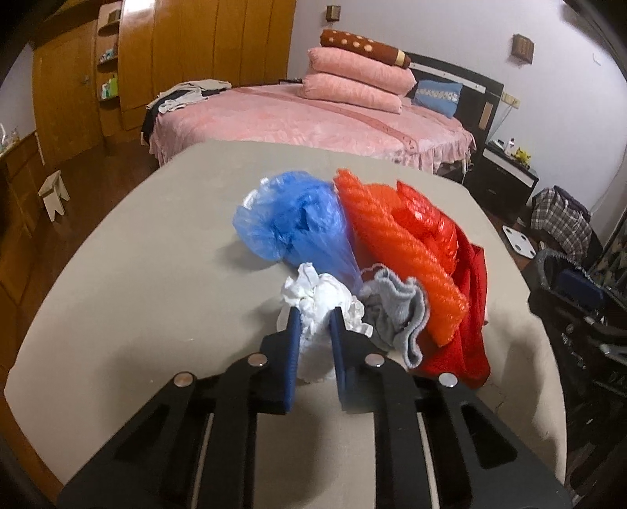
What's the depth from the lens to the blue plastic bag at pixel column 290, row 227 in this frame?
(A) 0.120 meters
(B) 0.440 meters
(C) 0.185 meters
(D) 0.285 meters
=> (C)
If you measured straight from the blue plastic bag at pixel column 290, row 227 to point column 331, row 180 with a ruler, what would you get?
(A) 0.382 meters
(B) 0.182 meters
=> (B)
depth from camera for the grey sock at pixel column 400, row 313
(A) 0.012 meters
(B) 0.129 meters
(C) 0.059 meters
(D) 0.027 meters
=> (B)
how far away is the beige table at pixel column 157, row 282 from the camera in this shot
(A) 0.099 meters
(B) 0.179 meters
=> (B)
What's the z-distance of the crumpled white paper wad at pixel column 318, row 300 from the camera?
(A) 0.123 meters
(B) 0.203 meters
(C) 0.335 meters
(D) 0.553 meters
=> (A)
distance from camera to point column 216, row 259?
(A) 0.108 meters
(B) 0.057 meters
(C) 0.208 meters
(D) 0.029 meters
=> (C)
